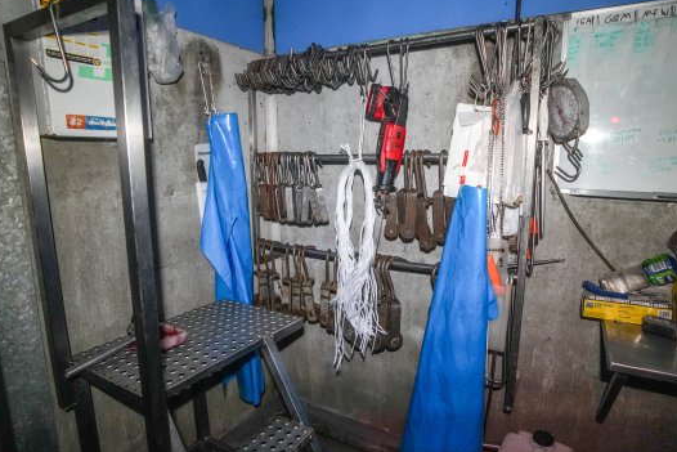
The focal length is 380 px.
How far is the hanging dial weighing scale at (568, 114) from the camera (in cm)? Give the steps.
Edges: (567, 77), (567, 142)
Physical size ≈ 27.9 cm
Size in pixels = 142 - 77 = 65 px
Distance = focal length · physical size / size in pixels = 380 · 27.9 / 65 = 163.1 cm
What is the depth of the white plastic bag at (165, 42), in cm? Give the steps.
Edges: (153, 0), (162, 85)
Physical size ≈ 39.5 cm
Size in pixels = √((162 - 153)² + (85 - 0)²) = 85 px
Distance = focal length · physical size / size in pixels = 380 · 39.5 / 85 = 176.6 cm
